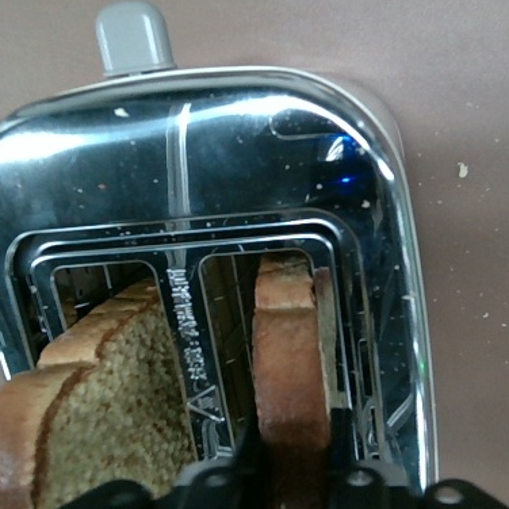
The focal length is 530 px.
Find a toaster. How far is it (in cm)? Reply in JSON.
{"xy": [168, 173], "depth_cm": 15.7}
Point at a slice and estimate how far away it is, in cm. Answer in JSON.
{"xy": [80, 423], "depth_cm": 15.9}
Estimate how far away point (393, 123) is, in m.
0.31
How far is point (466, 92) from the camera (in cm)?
31.7
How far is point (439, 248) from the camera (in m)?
0.34
